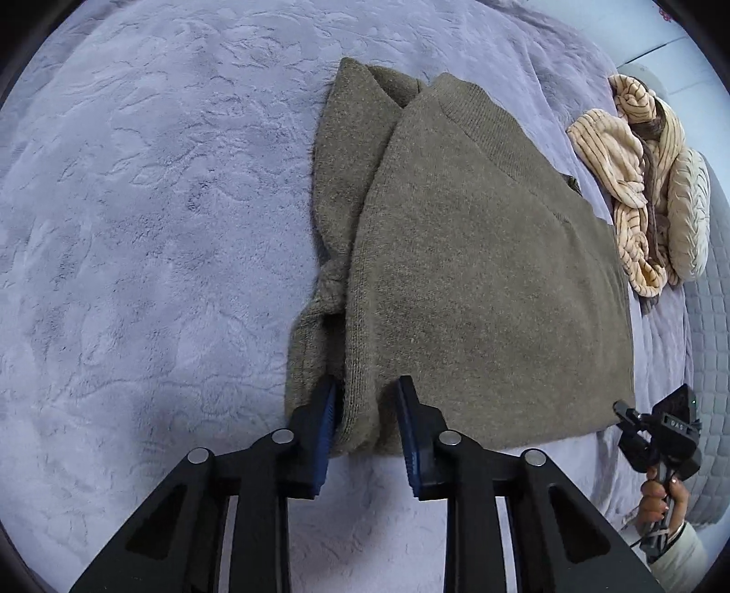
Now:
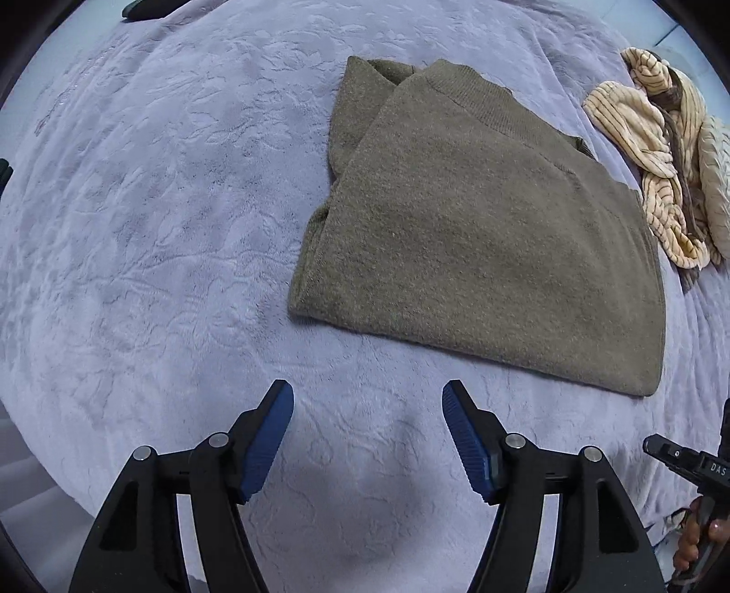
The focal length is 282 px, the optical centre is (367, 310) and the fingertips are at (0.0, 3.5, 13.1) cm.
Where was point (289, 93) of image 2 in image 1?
[255, 103]
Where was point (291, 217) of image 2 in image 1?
[266, 319]
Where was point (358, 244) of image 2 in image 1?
[371, 359]
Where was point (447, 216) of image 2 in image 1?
[469, 307]
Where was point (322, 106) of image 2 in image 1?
[301, 129]
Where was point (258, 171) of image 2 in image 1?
[210, 240]
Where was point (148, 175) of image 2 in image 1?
[58, 237]
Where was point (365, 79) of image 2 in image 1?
[364, 94]
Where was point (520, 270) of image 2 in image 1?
[529, 353]
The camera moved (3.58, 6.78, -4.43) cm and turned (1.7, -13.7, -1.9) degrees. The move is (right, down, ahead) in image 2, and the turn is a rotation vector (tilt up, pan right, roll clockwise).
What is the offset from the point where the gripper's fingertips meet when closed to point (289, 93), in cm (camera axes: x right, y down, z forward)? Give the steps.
Same point in image 1: (255, 103)
Lens distortion: noticeable, but triangulation still works here
Corrected for the turn = (255, 103) rotated by (-1.7, 13.7, 1.9) degrees = (335, 125)
Parallax in x = 335 - 289 = 46 px
Pixels from centre = 335 - 367 = -32 px
Depth = (focal length × move right - pixels from centre × move ahead) / parallax = (282 × 3.58 - (-32) × (-4.43)) / 46 = (1009.56 - 141.76) / 46 = 867.8 / 46 = 18.9 cm
Right of the camera ≈ -7.0 cm
Down from the camera ≈ -19.4 cm
Offset = (right, down, depth) - fingertips = (-7.0, -19.4, 18.9) - (0.0, 3.5, 13.1) = (-7.0, -22.9, 5.8) cm
Would closing now pinch that exact spot? no
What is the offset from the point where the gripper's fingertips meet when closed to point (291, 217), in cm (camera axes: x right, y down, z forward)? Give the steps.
Same point in image 1: (266, 319)
Lens distortion: small
Corrected for the turn = (266, 319) rotated by (-1.7, 13.7, 1.9) degrees = (337, 325)
Parallax in y = 325 - 217 = 108 px
Pixels from centre = 325 - 310 = 15 px
Depth = (focal length × move down - pixels from centre × move ahead) / parallax = (282 × 6.78 - 15 × (-4.43)) / 108 = (1911.96 - (-66.45)) / 108 = 1978.41 / 108 = 18.3 cm
Right of the camera ≈ -5.3 cm
Down from the camera ≈ -6.5 cm
Offset = (right, down, depth) - fingertips = (-5.3, -6.5, 18.3) - (0.0, 3.5, 13.1) = (-5.3, -10.0, 5.2) cm
Would closing now pinch that exact spot? no
